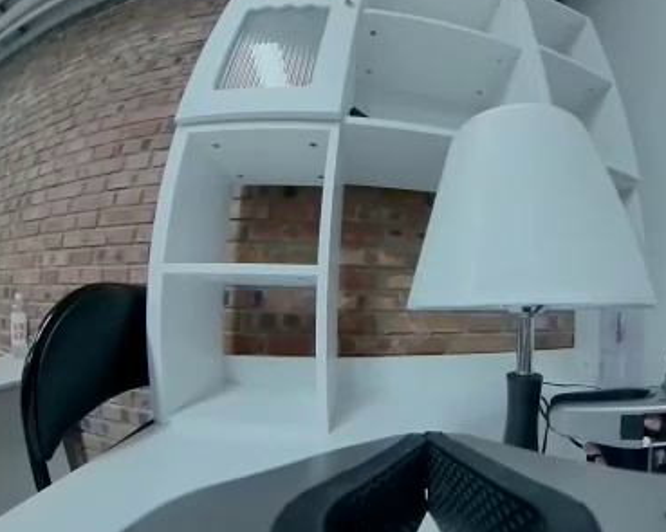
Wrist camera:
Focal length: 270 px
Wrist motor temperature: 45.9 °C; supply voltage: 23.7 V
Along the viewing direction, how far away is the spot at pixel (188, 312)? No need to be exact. 49 centimetres
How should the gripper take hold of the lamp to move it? By its stem, gently, keeping it upright.
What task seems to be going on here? Possibly reaching towards or operating the lamp.
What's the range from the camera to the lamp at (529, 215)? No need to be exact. 13 centimetres
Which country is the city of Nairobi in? Nairobi is in Kenya.
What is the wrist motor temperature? 45.9 °C
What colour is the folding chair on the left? The chair is black.
